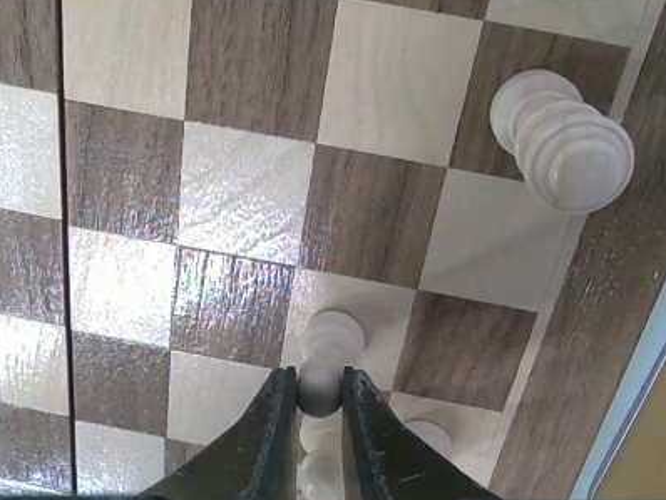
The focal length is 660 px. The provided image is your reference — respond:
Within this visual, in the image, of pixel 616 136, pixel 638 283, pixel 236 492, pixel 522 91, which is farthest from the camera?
pixel 638 283

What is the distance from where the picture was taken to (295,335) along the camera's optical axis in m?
0.166

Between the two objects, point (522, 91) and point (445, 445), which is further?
point (445, 445)

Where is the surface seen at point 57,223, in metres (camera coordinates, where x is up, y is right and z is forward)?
(0.006, -0.068, 0.161)

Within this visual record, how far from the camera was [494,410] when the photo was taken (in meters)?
0.169

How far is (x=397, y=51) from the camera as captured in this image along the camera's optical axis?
0.453 ft

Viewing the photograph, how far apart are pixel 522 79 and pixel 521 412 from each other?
0.085 m

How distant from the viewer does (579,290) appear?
15.4cm

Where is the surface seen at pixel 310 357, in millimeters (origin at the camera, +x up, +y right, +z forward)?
(-26, -6, 157)

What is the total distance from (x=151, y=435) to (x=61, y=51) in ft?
0.342

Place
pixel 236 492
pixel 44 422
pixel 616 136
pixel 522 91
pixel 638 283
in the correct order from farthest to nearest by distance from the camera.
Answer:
pixel 44 422 → pixel 638 283 → pixel 522 91 → pixel 616 136 → pixel 236 492

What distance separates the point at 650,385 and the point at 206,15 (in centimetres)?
15.5

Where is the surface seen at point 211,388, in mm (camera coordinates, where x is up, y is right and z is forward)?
(-38, -33, 175)

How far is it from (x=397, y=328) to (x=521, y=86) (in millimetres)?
64

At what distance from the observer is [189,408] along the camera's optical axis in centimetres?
17.9

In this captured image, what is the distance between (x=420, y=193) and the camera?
149mm

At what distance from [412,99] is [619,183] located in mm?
55

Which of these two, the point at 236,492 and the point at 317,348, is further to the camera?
the point at 317,348

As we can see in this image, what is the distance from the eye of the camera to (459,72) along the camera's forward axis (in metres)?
0.138

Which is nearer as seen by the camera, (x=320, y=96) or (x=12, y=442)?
(x=320, y=96)

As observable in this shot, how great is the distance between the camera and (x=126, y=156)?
15.3 centimetres

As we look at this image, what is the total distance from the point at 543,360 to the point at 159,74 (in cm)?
11.3

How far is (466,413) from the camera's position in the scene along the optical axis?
0.170 m
